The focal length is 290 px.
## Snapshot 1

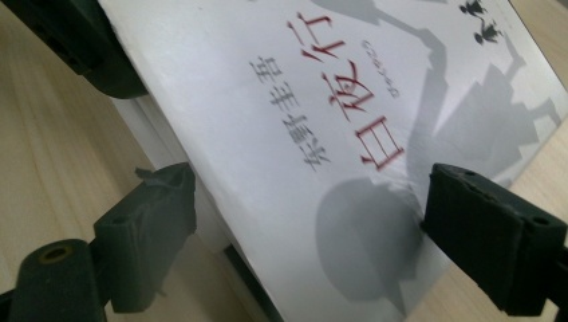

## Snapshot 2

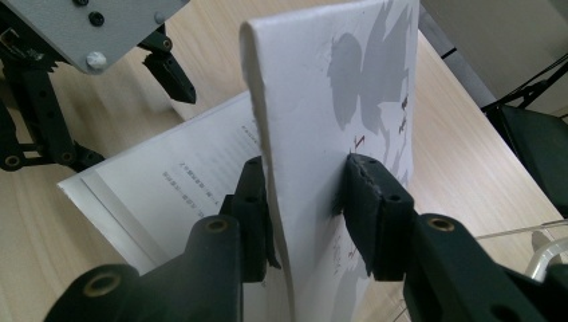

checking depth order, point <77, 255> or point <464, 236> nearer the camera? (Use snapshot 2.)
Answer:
point <464, 236>
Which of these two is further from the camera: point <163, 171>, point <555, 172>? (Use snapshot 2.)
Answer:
point <555, 172>
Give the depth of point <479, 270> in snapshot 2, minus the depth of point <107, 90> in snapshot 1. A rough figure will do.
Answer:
-0.05 meters
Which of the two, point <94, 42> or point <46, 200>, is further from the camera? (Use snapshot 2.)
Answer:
point <46, 200>
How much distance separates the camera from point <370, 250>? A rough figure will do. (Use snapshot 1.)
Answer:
around 0.08 meters
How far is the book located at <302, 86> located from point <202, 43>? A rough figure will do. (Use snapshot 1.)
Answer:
around 0.03 meters
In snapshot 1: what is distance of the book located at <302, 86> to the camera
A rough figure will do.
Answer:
around 0.09 meters
